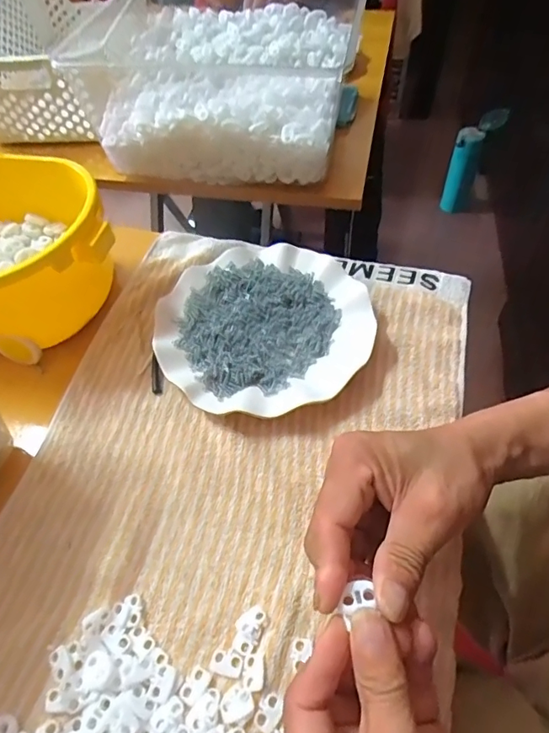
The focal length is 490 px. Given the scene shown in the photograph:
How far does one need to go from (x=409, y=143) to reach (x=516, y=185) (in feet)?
1.56

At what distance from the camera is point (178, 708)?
274 mm

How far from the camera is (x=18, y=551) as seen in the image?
33.7cm

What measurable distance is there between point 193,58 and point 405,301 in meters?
0.43

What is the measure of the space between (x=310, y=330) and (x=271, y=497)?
0.496 feet

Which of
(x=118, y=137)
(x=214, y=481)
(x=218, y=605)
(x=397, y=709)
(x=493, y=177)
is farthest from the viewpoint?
(x=493, y=177)

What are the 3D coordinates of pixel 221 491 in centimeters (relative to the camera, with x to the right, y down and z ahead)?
(-3.8, 9.0, 35.4)

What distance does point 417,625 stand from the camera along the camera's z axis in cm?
23.5

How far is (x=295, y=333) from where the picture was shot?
429 millimetres

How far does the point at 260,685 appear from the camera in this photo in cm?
27.7

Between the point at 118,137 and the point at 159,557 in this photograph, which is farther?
the point at 118,137

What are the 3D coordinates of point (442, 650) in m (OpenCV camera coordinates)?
(0.099, 0.167, 0.289)

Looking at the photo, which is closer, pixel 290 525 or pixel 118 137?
pixel 290 525

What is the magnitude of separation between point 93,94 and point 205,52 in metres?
0.15

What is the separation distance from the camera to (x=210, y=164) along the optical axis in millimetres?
557

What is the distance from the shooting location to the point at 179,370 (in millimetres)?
396

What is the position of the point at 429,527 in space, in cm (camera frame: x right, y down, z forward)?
(7.6, 7.9, 24.1)

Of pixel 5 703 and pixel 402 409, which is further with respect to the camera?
pixel 402 409

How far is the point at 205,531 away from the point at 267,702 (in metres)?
0.11

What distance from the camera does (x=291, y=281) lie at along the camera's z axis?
0.46m

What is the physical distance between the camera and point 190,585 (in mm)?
317

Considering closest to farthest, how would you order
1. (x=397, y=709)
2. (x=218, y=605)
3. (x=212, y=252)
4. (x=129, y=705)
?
(x=397, y=709) < (x=129, y=705) < (x=218, y=605) < (x=212, y=252)

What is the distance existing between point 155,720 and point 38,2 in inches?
37.32
